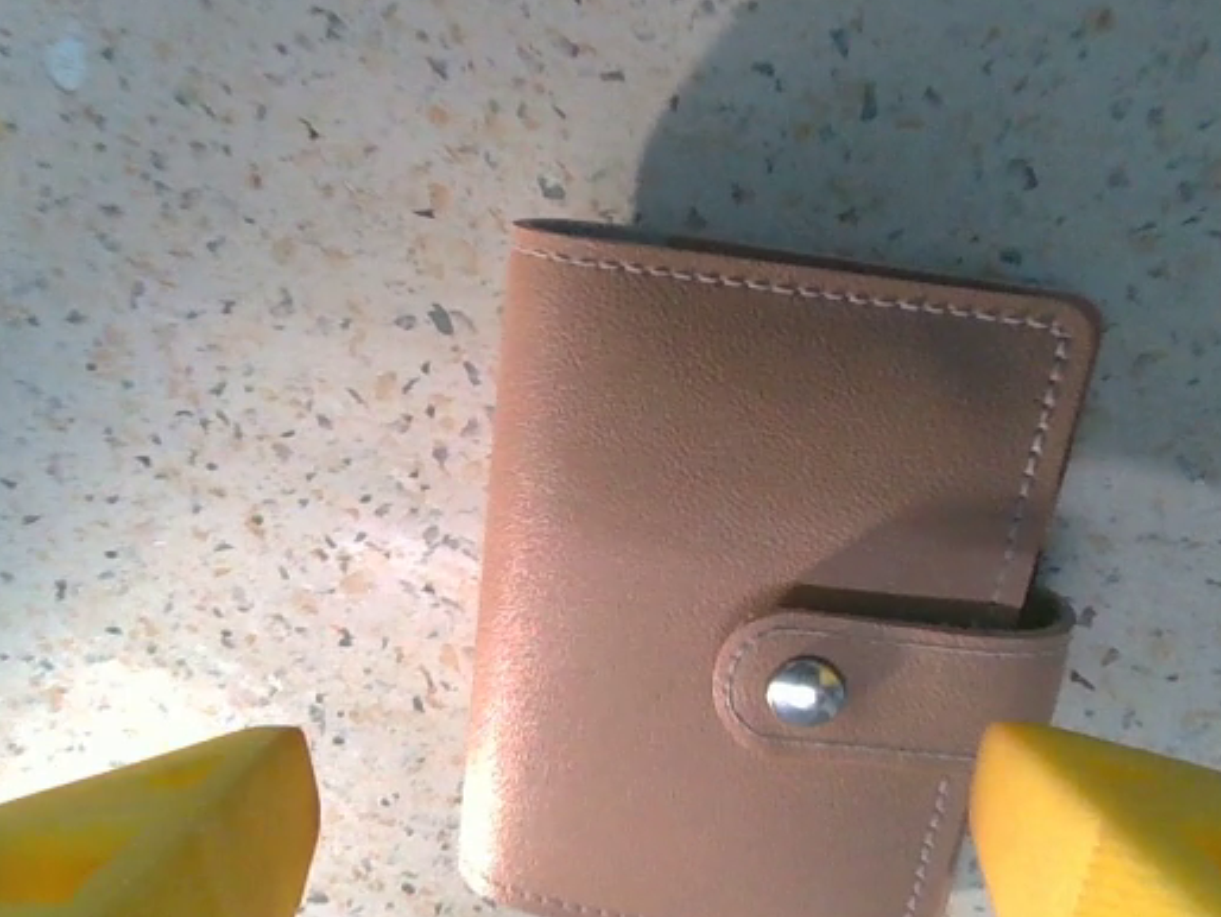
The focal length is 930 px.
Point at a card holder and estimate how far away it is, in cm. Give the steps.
Position in the image: (763, 618)
Edge pixels: (485, 566), (1065, 650)
Size in pixels = √((1065 − 485)² + (650 − 566)²) = 586 px
Physical size ≈ 7.7 cm
Depth = focal length × physical size / size in pixels = 930 × 7.7 / 586 = 12.2 cm
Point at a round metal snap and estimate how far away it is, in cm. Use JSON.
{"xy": [806, 690], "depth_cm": 11.9}
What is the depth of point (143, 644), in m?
0.174
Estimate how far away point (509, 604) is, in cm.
12.9
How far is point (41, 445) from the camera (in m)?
0.166
